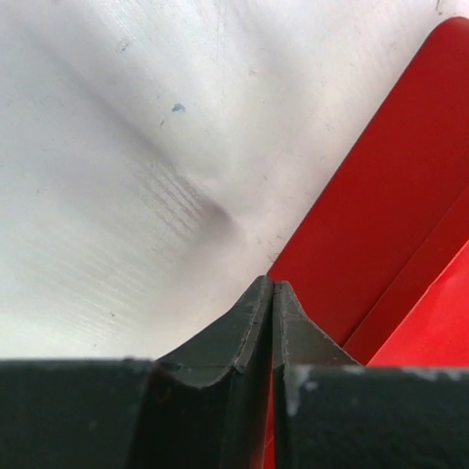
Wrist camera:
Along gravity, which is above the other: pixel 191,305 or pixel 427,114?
pixel 427,114
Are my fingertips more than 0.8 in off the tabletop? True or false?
True.
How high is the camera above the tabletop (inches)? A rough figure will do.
5
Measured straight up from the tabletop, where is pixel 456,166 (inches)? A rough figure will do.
2
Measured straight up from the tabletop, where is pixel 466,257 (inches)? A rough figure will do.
3
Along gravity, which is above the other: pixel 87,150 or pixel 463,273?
pixel 463,273
